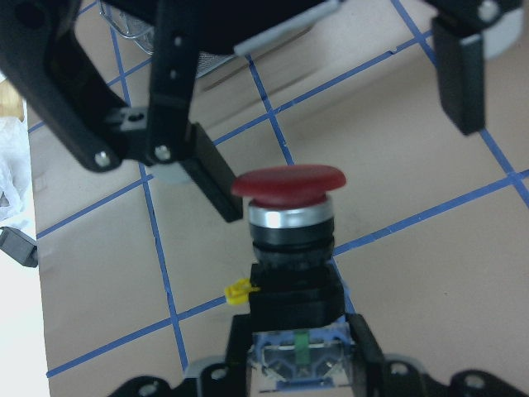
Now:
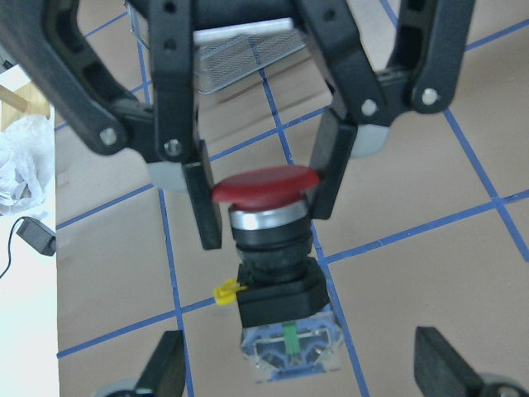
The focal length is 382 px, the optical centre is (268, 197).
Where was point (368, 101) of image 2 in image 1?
moved
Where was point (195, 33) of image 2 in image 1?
moved
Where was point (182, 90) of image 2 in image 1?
moved
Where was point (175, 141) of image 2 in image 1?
moved
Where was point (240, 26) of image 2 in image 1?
moved
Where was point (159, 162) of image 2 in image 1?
moved
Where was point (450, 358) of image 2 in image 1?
on the gripper
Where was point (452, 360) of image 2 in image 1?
on the gripper
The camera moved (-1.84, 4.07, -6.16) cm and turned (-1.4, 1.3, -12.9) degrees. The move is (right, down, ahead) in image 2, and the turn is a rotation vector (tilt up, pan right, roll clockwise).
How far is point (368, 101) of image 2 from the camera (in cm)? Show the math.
In image 1: it moved, so can't triangulate
Depth ≈ 16.5 cm
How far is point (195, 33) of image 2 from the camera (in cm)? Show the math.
In image 1: it moved, so can't triangulate
Depth ≈ 14.8 cm
